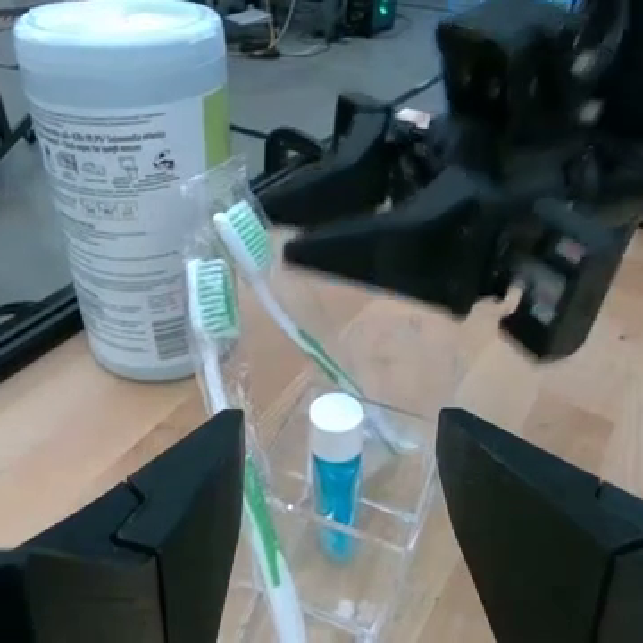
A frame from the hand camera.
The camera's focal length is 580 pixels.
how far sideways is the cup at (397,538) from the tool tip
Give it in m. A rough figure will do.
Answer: right 0.05
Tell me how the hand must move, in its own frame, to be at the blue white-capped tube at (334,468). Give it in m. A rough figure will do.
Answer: right 0.01; down 0.08; forward 0.11
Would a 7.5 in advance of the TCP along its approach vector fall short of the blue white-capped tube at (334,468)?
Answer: No.
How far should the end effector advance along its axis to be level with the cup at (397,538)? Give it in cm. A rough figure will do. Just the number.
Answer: 15
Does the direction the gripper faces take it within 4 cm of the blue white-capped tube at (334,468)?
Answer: No.
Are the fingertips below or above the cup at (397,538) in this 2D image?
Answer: Above.
